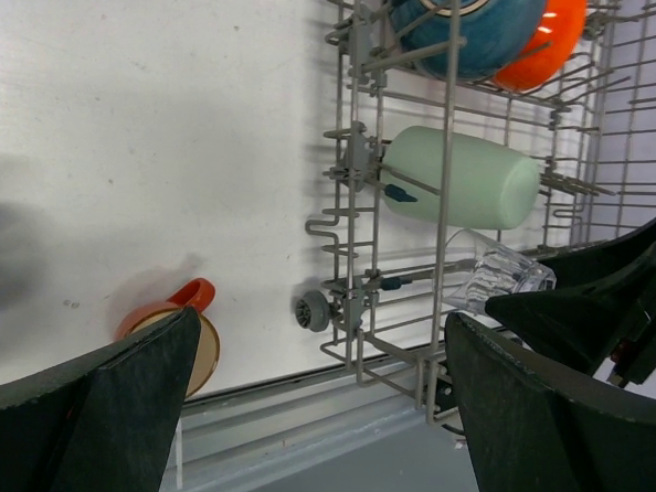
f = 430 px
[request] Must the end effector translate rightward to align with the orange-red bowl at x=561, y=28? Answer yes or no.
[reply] yes
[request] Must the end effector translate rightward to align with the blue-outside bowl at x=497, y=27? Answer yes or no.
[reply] yes
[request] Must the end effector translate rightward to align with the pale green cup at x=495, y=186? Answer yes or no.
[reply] yes
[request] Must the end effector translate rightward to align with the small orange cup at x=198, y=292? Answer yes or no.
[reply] no
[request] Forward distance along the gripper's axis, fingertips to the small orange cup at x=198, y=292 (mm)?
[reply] approximately 84 millimetres
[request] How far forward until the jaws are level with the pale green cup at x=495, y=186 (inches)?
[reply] approximately 5.9 inches
